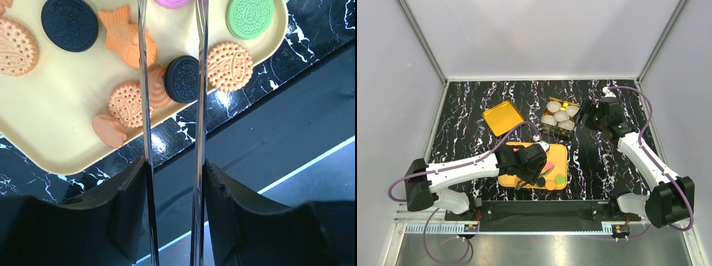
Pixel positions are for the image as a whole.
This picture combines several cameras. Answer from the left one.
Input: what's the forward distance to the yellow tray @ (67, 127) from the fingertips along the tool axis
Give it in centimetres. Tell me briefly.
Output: Around 7.9 cm forward.
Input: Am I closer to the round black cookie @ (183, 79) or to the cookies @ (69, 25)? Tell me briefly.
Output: Should be the round black cookie.
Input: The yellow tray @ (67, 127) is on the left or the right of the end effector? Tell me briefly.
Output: That's left.
